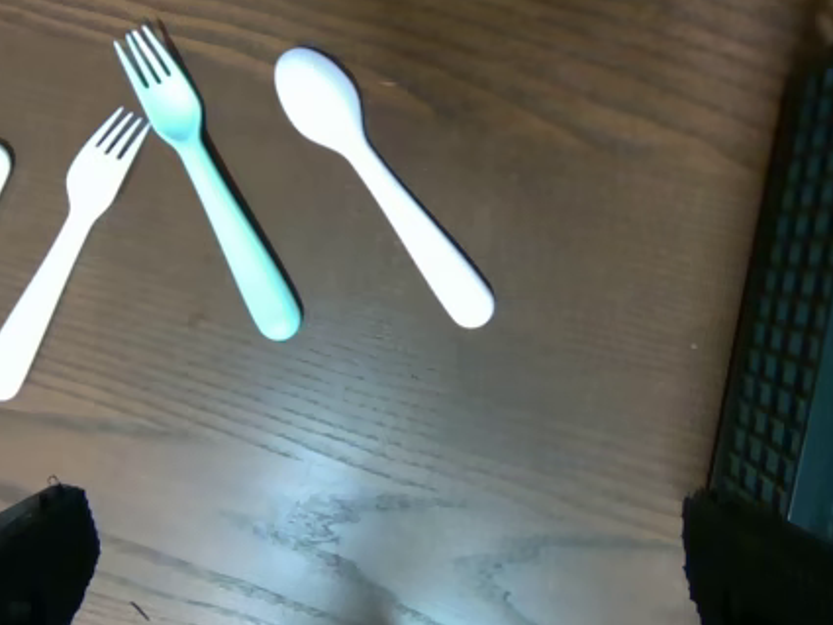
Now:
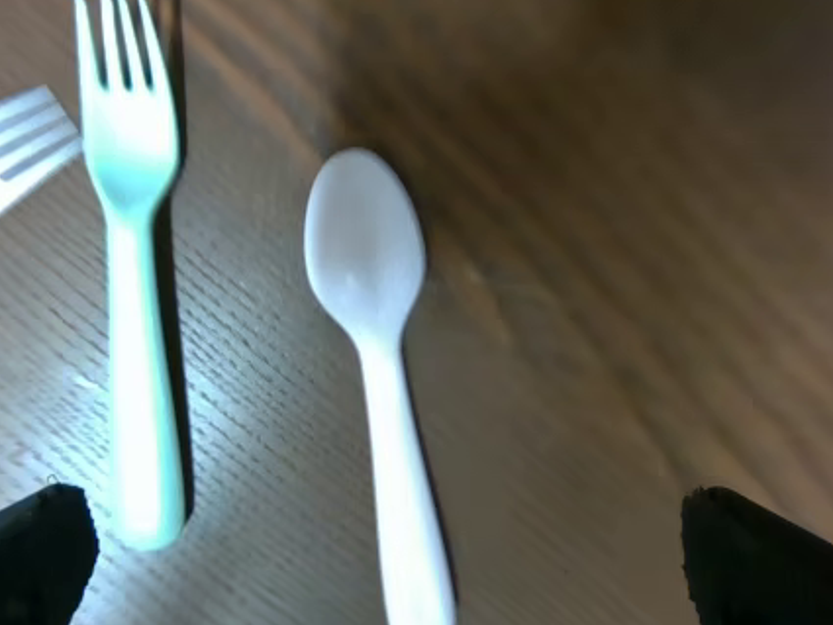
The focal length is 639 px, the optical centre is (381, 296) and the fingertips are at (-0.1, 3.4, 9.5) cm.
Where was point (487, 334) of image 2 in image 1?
[414, 111]
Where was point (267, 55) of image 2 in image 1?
[219, 27]
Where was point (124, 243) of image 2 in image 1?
[191, 159]
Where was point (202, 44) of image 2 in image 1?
[185, 40]
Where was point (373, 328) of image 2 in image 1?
[347, 140]
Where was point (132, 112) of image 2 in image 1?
[165, 91]
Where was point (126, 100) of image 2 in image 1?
[160, 87]
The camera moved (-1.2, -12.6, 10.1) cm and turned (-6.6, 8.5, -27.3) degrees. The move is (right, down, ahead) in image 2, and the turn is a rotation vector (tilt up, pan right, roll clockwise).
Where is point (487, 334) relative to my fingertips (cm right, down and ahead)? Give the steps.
In image 1: (414, 111)
Lens distortion: small
With the camera's turn undone = (414, 111) rotated by (6.6, -8.5, 27.3) degrees = (424, 47)
Parallax in y = 47 - 334 = -287 px
Pixels from centre = 47 - 296 = -249 px
Depth = (focal length × move down - pixels from centre × move ahead) / parallax = (639 × (-12.6) - (-249) × 10.1) / (-287) = (-8051.4 - (-2514.9)) / (-287) = -5536.5 / (-287) = 19.3 cm
Right of the camera = (x - centre x) × depth / focal length = (487 - 381) × 19.3 / 639 = 3.2 cm
Down from the camera = (y - centre y) × depth / focal length = (334 - 296) × 19.3 / 639 = 1.1 cm
From the fingertips = (right, down, depth) - fingertips = (3.2, 1.1, 19.3) - (-0.1, 3.4, 9.5) = (3.3, -2.3, 9.8) cm
Between the fingers? no
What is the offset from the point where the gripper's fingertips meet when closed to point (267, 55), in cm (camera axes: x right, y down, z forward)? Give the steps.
In image 1: (219, 27)
Lens distortion: small
With the camera's turn undone = (219, 27) rotated by (6.6, -8.5, 27.3) degrees = (281, -147)
Parallax in y = -147 - 55 = -202 px
Pixels from centre = -147 - 296 = -443 px
Depth = (focal length × move down - pixels from centre × move ahead) / parallax = (639 × (-12.6) - (-443) × 10.1) / (-202) = (-8051.4 - (-4474.3)) / (-202) = -3577.1 / (-202) = 17.7 cm
Right of the camera = (x - centre x) × depth / focal length = (267 - 381) × 17.7 / 639 = -3.2 cm
Down from the camera = (y - centre y) × depth / focal length = (55 - 296) × 17.7 / 639 = -6.7 cm
From the fingertips = (right, down, depth) - fingertips = (-3.2, -6.7, 17.7) - (-0.1, 3.4, 9.5) = (-3.1, -10.1, 8.2) cm
Between the fingers? no
